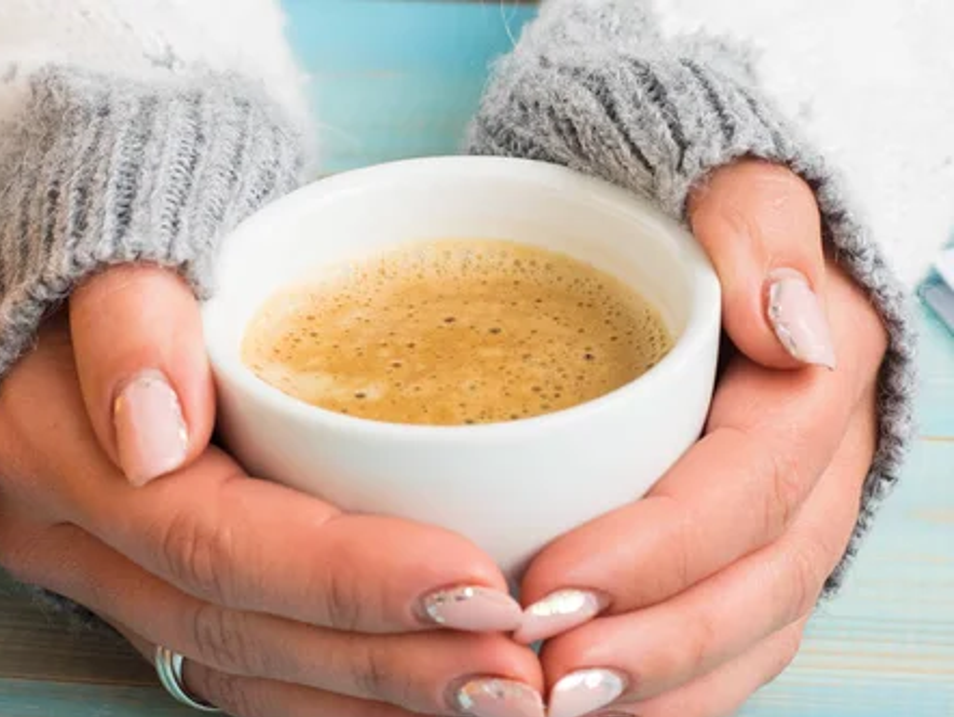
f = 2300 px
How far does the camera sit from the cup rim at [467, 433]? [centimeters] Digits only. 37.7
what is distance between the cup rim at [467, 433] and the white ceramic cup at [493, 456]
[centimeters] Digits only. 0.6
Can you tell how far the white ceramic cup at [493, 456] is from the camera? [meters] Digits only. 0.378
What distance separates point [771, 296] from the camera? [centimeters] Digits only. 41.4
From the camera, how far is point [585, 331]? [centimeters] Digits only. 43.3
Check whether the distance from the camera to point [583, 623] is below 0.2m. No
